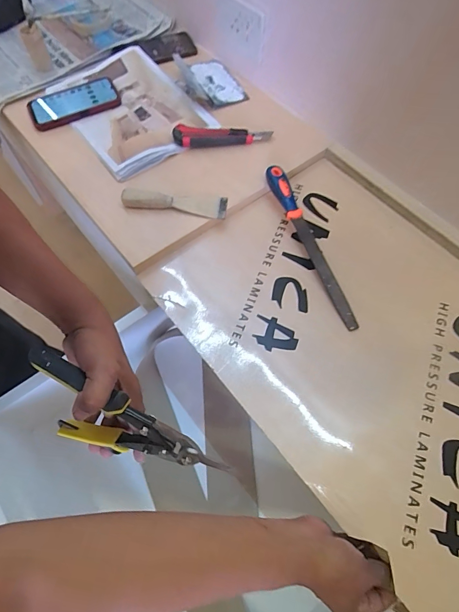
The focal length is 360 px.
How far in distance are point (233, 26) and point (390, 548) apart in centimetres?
86.4

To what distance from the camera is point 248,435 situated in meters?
0.58

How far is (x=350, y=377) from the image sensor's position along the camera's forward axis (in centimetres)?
48.2

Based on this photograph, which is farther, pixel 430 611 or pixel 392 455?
pixel 392 455

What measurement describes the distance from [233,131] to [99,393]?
0.53 metres

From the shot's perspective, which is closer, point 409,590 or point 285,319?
point 409,590

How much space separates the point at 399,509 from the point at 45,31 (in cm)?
111.4

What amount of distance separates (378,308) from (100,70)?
73.2 centimetres

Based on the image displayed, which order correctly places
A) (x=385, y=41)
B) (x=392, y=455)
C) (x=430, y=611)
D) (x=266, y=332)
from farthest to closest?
(x=385, y=41) → (x=266, y=332) → (x=392, y=455) → (x=430, y=611)

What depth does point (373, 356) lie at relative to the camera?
1.614 ft

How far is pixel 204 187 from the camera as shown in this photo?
61.3cm

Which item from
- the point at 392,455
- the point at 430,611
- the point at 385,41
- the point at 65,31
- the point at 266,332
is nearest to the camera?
the point at 430,611

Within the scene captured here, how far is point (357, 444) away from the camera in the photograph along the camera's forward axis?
1.440 feet

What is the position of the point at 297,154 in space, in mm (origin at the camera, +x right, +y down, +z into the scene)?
(119, -262, 655)

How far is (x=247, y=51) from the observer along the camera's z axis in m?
0.76

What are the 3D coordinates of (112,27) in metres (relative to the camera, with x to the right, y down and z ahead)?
(-0.266, -0.627, 0.854)

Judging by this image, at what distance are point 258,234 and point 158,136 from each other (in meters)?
0.27

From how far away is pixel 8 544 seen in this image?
23.9 cm

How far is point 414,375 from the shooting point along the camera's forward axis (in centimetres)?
47.5

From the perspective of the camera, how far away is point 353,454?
43.3cm

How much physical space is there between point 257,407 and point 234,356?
0.251 feet

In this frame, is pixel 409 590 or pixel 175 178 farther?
pixel 175 178

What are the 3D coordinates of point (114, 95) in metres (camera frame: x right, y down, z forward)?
(-0.221, -0.402, 0.717)
